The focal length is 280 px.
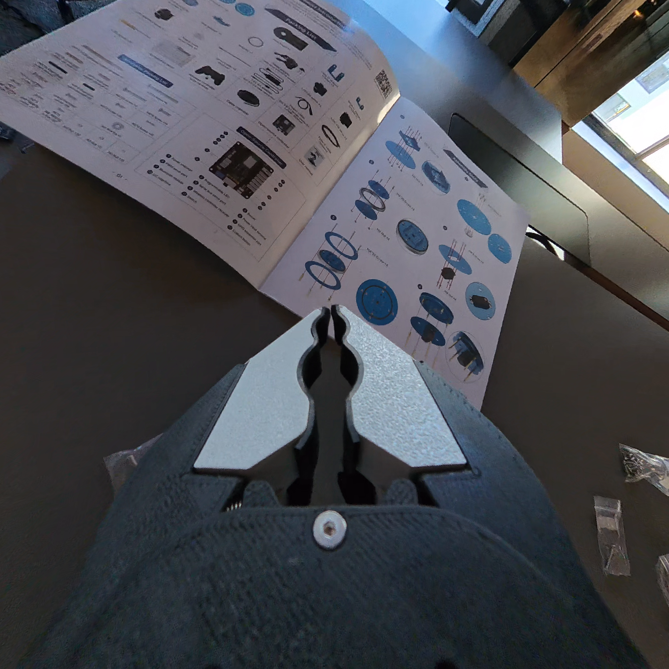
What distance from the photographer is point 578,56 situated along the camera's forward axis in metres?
1.905

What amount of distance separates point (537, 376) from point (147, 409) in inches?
13.18

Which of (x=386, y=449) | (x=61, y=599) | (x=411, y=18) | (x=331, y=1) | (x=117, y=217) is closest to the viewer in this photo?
(x=386, y=449)

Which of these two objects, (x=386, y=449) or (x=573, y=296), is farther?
(x=573, y=296)

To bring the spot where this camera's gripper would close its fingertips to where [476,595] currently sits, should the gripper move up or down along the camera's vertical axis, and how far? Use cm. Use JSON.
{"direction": "down", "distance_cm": 5.3}

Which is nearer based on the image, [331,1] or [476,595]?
[476,595]

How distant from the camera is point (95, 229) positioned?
6.53 inches

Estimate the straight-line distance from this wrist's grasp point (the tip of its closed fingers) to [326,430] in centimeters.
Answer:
8.6

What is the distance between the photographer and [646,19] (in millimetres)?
1707

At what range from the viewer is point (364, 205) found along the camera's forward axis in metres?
0.248

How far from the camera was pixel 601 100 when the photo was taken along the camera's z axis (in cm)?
206.9

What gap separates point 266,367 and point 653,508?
1.491 ft

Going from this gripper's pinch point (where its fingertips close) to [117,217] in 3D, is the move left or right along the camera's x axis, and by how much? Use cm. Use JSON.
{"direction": "left", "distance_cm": 13.1}

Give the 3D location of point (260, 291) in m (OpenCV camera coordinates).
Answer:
(-0.052, -0.030, 0.195)

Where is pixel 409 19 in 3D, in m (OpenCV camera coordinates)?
(0.300, -1.265, 1.128)

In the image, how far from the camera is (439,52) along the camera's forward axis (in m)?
1.160

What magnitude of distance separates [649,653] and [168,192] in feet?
1.773

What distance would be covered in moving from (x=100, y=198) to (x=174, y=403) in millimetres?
133

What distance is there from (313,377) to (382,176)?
0.235 m

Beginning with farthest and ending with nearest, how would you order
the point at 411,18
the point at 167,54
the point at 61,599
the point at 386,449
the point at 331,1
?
the point at 411,18, the point at 331,1, the point at 167,54, the point at 61,599, the point at 386,449

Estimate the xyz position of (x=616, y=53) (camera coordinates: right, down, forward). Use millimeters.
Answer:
(1866, -1856, 1857)

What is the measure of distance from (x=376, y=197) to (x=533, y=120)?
5.474ft

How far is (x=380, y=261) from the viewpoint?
24.1 centimetres

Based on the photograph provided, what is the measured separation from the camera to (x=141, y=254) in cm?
17.2

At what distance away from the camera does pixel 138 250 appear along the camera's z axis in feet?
0.564

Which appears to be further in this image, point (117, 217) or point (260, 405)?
point (117, 217)

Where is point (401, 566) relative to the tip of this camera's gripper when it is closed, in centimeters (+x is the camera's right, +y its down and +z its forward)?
(1.3, 5.1, -10.7)
